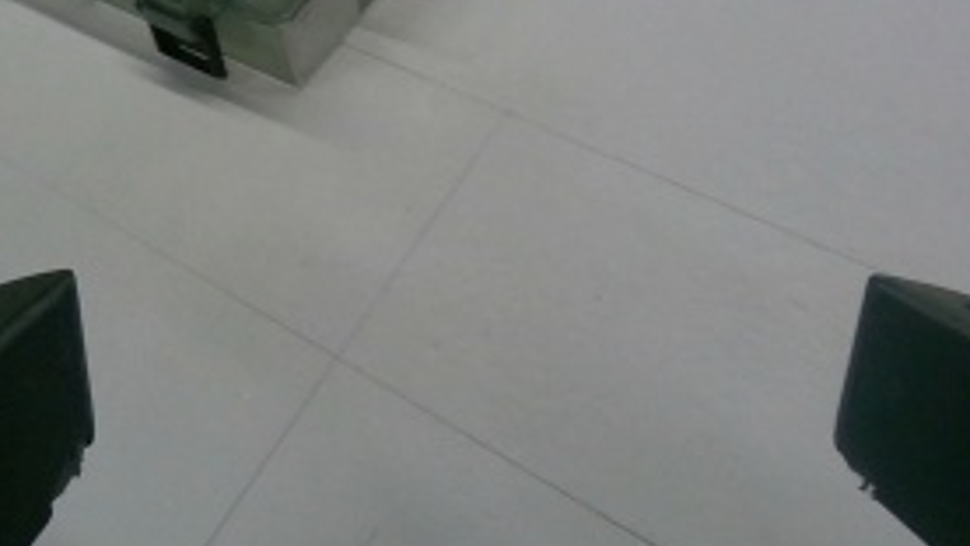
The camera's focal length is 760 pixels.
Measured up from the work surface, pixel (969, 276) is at 0 centimeters.
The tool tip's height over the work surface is 9 centimeters.
